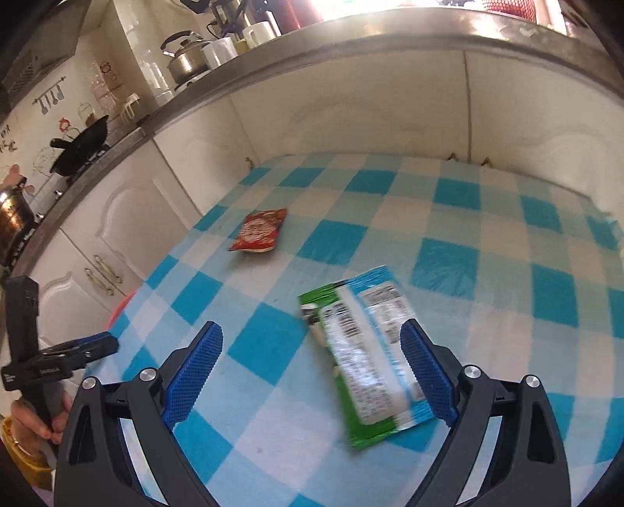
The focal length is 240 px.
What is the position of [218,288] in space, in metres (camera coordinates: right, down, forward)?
(-0.099, 0.031, 0.237)

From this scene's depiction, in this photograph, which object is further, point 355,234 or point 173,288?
point 173,288

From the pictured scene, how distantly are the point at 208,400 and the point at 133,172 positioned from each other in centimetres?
73.4

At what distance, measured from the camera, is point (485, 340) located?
0.422 feet

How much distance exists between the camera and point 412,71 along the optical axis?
0.706 ft

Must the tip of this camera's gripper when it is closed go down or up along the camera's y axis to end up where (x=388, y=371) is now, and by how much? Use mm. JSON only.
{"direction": "down", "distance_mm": 32}

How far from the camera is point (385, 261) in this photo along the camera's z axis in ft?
0.658

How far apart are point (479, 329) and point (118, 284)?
0.872m

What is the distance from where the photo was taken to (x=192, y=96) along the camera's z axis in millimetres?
366

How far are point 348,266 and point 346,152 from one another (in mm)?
244

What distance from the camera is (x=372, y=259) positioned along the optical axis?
20.7 centimetres

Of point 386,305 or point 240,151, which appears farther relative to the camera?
point 240,151

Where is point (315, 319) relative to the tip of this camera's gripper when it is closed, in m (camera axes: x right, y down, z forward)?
(0.000, 0.008, 0.044)

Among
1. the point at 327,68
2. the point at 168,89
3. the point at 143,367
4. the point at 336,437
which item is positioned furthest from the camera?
the point at 168,89

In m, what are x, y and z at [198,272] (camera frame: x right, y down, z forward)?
(-0.138, 0.017, 0.265)

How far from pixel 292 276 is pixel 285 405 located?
115mm

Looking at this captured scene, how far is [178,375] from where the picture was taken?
6.8 cm

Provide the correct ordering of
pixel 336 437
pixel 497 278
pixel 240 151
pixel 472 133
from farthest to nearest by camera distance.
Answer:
pixel 240 151 → pixel 472 133 → pixel 497 278 → pixel 336 437

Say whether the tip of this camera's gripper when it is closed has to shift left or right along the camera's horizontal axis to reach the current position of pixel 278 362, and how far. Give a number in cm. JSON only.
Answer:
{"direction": "left", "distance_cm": 2.7}

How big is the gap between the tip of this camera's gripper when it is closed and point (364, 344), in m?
0.041

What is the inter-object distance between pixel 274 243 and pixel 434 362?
0.631ft

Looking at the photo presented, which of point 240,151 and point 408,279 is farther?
point 240,151

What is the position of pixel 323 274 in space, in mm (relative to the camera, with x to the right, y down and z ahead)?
(9, 14, 211)

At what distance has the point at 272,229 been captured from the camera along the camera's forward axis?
254 millimetres

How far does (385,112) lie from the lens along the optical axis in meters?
0.282

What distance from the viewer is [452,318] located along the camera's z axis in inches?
5.84
